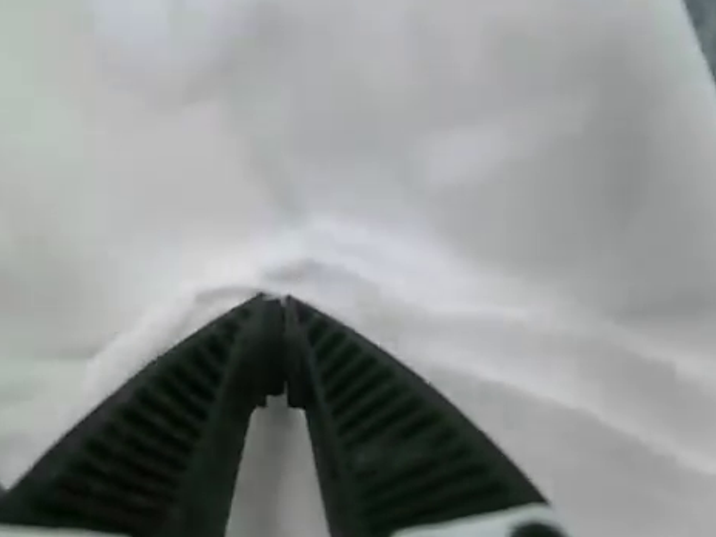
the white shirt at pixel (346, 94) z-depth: 4 inches
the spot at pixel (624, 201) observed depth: 5 inches
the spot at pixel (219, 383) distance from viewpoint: 4 inches
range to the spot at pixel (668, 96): 5 inches
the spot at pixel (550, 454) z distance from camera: 6 inches
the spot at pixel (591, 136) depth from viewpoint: 5 inches
